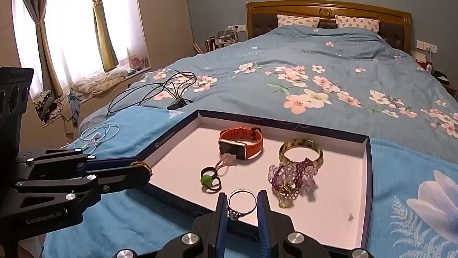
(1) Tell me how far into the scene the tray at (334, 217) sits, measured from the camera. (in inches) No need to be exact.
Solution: I'd say 8 in.
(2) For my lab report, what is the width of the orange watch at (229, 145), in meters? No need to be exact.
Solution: 0.06 m wide.
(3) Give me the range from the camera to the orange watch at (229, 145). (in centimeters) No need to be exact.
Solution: About 29 cm.
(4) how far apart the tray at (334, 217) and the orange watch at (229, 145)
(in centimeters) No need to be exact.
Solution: I get 17 cm.
